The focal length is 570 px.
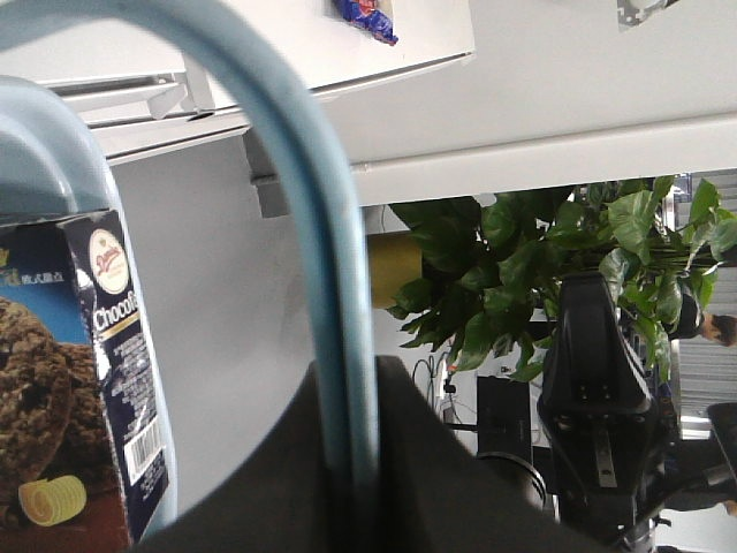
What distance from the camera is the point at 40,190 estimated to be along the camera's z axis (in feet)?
0.732

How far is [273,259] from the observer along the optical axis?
167.7cm

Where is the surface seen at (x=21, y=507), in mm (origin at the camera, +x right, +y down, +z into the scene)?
(-132, 100, 226)

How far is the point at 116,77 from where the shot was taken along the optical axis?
0.341m

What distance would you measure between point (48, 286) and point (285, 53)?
351mm

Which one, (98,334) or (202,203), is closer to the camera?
(98,334)

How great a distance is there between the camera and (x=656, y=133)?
44.70 inches

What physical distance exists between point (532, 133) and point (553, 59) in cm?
15.9

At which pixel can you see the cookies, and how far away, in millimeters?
(81, 381), 217 millimeters

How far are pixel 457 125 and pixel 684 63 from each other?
0.442 metres

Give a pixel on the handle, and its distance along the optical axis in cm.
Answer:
(309, 207), 8.2 cm

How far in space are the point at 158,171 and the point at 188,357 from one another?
442 millimetres

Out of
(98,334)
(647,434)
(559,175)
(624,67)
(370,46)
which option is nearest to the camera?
(98,334)

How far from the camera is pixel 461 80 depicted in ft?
3.989

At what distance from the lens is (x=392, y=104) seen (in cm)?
129.8

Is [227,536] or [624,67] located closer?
[227,536]

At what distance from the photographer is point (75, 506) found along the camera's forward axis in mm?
223

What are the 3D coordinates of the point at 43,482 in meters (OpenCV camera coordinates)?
(-0.122, 0.089, 0.224)

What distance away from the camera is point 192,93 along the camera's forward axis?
1.306 feet
